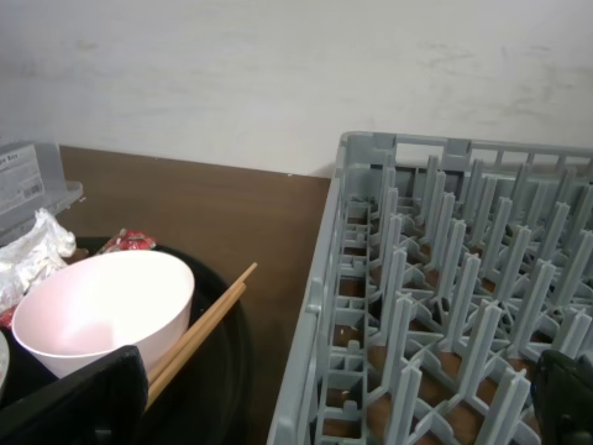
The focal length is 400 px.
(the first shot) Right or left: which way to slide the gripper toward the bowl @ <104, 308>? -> Left
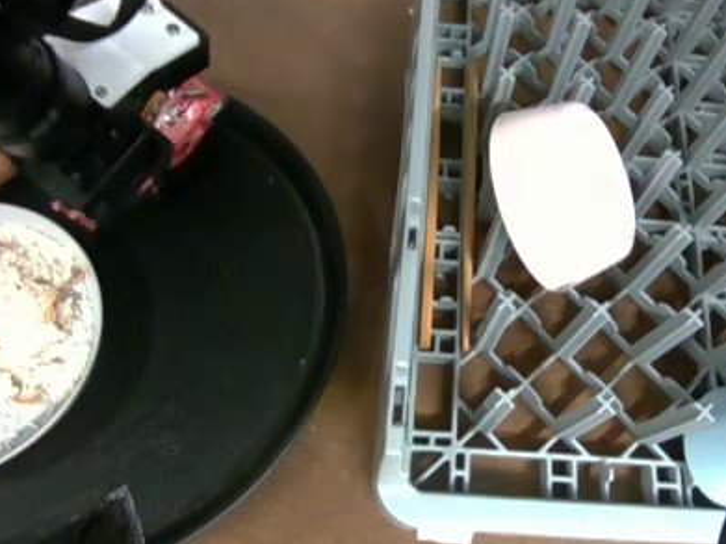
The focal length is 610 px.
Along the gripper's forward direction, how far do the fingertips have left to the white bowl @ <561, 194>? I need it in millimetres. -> 262 millimeters
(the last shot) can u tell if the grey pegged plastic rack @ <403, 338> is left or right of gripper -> Left
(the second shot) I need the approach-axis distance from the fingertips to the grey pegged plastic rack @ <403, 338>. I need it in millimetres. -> 198 millimeters
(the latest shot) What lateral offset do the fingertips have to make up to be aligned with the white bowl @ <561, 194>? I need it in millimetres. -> Right: 77 millimeters
